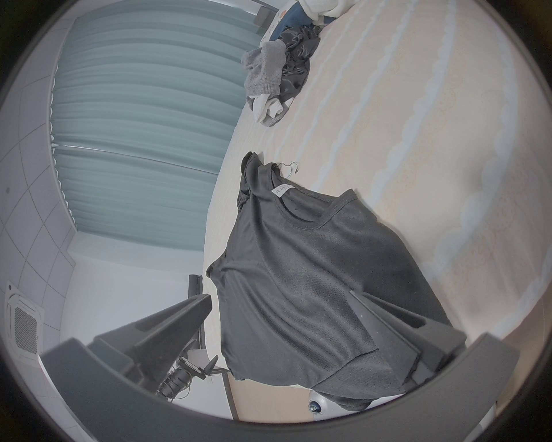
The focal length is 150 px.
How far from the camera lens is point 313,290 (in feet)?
0.508

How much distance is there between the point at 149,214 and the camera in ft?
5.775

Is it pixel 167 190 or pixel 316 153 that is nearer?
pixel 316 153

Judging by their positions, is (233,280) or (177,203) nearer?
(233,280)

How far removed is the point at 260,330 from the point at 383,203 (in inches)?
10.91

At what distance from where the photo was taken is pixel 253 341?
0.838ft

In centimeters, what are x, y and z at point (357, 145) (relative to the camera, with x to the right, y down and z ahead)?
(8.8, -8.2, 13.8)

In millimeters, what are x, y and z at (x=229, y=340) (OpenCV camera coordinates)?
(-141, 363, 370)

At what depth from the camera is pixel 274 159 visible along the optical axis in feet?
1.016

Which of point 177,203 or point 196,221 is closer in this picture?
point 177,203

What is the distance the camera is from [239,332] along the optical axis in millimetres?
322

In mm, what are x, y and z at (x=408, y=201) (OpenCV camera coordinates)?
(103, -16, 91)

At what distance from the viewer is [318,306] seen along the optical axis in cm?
14.3

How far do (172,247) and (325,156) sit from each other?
2.951 metres

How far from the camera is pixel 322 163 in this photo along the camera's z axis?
0.602 ft

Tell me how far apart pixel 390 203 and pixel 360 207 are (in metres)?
0.028

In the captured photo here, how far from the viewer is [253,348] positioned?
253mm

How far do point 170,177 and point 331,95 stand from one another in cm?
192.6

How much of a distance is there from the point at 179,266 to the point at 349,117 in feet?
9.498

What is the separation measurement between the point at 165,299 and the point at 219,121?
2.771 meters

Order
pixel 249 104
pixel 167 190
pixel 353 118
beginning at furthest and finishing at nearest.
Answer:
pixel 167 190, pixel 249 104, pixel 353 118

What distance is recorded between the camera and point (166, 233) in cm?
209.9

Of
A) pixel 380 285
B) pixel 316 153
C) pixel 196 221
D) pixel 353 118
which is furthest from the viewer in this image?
pixel 196 221
